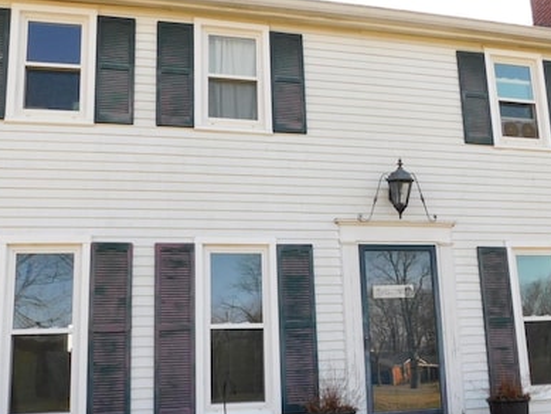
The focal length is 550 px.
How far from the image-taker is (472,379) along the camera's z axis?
5.92m

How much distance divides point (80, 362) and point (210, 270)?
1.52 m

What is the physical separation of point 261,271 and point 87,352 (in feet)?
6.18

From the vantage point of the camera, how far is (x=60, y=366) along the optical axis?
5.36m

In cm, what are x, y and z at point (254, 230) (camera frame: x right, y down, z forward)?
(-22, 26, 594)

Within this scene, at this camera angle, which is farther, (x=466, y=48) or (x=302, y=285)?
(x=466, y=48)

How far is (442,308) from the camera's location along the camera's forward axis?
20.0 ft

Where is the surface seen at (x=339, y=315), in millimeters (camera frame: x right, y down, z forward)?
(694, 1177, 5846)

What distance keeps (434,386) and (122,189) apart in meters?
3.99

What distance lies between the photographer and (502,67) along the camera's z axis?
7232 mm

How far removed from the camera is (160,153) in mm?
6017

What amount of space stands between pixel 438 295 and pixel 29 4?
5.45m

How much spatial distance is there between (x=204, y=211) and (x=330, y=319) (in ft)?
5.82

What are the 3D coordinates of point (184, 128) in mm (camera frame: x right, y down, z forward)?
(-969, -840, 6138)

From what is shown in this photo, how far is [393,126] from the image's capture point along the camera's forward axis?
662 centimetres

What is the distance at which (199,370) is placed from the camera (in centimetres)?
546

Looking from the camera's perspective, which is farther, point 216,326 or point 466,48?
point 466,48

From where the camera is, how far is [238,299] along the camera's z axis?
579 centimetres

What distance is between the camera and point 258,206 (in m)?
6.03

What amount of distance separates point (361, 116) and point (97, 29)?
3.07 metres
